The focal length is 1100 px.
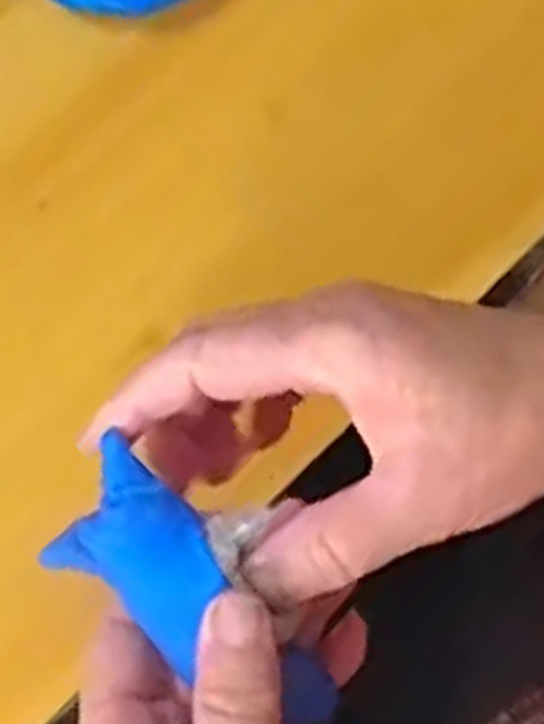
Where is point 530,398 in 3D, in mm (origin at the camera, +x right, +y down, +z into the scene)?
(64, 10, 285)

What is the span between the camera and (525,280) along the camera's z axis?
68.6 centimetres

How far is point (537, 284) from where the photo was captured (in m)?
0.688

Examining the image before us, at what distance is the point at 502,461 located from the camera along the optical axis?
0.287 metres

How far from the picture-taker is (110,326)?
0.474 meters

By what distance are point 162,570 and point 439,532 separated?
74 millimetres

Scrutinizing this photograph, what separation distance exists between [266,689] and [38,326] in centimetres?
24.2

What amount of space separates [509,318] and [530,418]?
0.028 meters

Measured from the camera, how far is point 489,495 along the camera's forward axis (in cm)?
28.8

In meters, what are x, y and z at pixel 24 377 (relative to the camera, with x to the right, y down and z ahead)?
(-0.106, 0.006, 0.467)

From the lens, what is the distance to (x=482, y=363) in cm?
28.5

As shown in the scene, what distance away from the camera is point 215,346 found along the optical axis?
0.964 ft

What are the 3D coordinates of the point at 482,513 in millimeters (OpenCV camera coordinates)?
(54, 40, 289)

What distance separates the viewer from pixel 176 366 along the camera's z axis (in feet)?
0.971

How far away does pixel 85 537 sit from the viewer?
1.003 feet
